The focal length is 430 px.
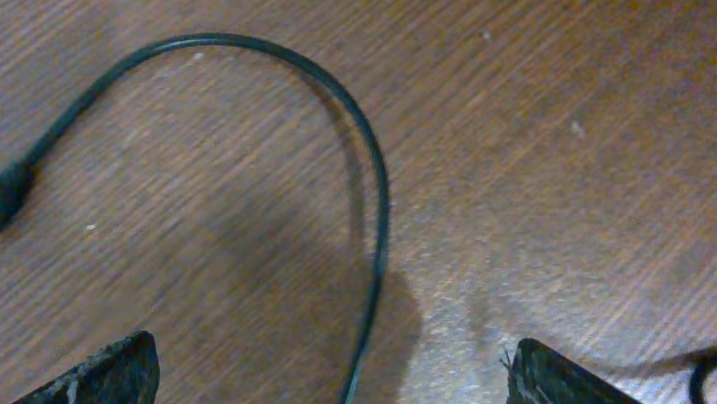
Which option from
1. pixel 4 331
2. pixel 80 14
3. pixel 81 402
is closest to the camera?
pixel 81 402

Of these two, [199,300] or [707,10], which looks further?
[707,10]

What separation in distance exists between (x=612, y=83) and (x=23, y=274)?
0.651 feet

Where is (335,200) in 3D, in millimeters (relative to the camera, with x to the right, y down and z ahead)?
(-7, 0, 135)

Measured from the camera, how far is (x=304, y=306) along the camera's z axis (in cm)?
12.8

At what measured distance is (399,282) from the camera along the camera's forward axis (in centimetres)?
13.1

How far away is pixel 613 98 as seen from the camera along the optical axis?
5.85 inches

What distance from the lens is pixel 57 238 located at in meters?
0.127

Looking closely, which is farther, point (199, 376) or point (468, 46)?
point (468, 46)

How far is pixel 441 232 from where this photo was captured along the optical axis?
13.5cm

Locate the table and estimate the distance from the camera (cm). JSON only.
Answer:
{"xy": [583, 68], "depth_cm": 15.0}

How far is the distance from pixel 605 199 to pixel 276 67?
0.115m

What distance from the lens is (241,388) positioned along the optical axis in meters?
0.122

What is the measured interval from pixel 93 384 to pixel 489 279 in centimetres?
10.5

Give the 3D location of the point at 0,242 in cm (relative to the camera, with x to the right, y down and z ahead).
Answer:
(-11.0, 1.2, 12.6)

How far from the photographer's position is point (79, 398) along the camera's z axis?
0.212 feet

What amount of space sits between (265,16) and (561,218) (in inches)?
4.68

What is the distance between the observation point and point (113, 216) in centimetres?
13.0
